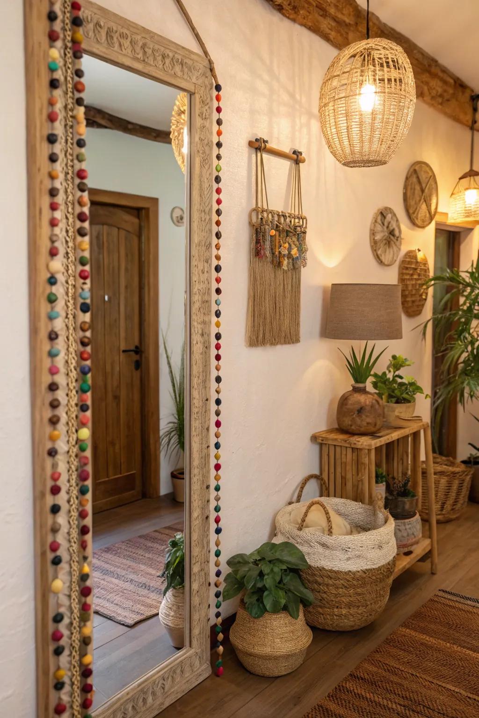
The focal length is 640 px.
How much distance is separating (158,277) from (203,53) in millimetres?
798

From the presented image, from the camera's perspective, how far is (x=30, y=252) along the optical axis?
1608 mm

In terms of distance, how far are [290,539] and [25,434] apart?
1239 millimetres

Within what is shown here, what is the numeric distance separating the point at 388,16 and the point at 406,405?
1.97 meters

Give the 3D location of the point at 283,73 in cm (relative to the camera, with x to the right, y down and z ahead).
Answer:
(18, -119, 264)

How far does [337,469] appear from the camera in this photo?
2.91 m

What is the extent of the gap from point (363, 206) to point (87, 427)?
2.13 m

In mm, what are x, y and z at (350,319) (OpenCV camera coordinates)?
(480, -174, 2758)

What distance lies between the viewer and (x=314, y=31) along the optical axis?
9.22ft

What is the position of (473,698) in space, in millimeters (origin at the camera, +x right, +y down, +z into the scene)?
(790, 1148, 2146)

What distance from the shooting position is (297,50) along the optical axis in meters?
2.72

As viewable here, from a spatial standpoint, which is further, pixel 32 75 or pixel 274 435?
pixel 274 435

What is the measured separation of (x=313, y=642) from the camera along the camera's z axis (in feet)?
8.05

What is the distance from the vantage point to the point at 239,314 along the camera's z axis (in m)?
2.45

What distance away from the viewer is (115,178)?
1.84 metres

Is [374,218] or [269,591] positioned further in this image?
[374,218]

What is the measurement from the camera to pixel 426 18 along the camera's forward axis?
3.26 meters

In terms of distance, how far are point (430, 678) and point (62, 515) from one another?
1.47 m

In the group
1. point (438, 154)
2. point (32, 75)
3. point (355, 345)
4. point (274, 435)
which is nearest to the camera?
point (32, 75)

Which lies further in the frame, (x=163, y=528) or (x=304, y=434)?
(x=304, y=434)

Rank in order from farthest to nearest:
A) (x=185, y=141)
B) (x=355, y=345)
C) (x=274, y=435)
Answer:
1. (x=355, y=345)
2. (x=274, y=435)
3. (x=185, y=141)

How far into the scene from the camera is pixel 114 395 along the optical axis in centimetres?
194

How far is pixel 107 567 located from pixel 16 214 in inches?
41.5
